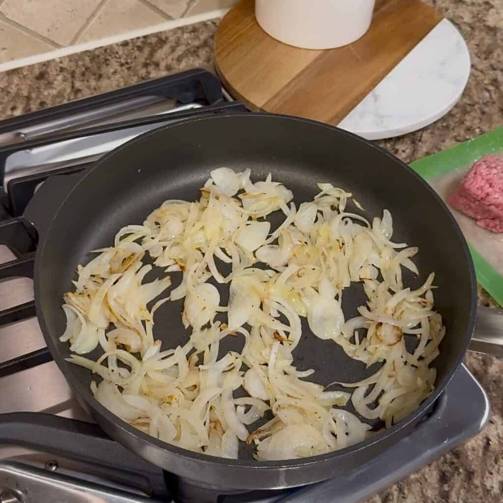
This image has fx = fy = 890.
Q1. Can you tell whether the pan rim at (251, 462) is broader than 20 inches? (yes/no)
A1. no

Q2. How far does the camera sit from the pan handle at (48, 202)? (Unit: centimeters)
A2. 64.0 centimeters

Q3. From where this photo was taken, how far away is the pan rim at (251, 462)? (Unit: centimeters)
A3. 51.9 centimeters

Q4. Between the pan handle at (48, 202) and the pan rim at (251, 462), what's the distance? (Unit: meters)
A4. 0.248 meters

